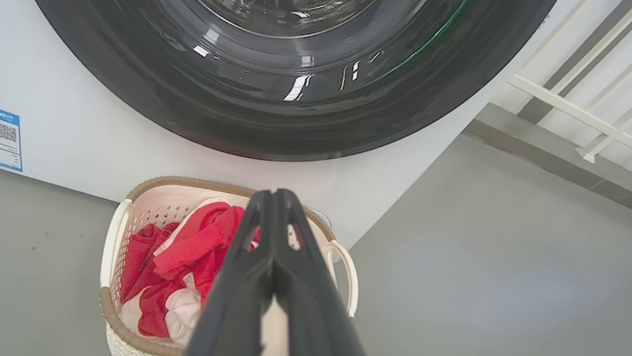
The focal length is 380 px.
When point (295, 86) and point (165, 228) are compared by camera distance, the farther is point (165, 228).
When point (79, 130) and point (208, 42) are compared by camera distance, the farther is point (79, 130).
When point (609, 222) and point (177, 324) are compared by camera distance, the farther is point (609, 222).
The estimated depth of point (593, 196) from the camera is 150.3 cm.
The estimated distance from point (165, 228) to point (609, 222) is 148.1 cm.
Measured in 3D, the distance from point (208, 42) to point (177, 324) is 30.9 cm.
